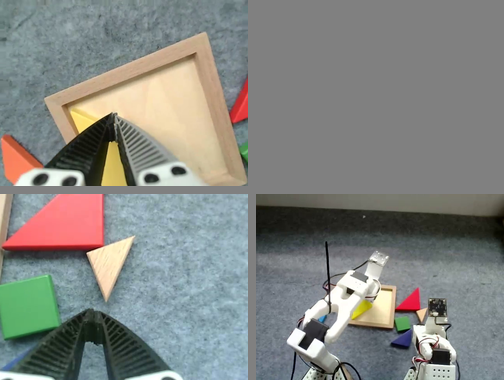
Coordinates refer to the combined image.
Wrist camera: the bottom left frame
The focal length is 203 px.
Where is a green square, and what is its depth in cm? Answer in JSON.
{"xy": [27, 305], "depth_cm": 12.8}
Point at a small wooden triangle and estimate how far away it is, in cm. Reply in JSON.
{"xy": [109, 264], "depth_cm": 13.1}
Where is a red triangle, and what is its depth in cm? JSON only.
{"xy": [71, 221], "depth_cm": 13.7}
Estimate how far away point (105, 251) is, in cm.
13.2
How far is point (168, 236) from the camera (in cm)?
14.5
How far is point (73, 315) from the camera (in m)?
0.136
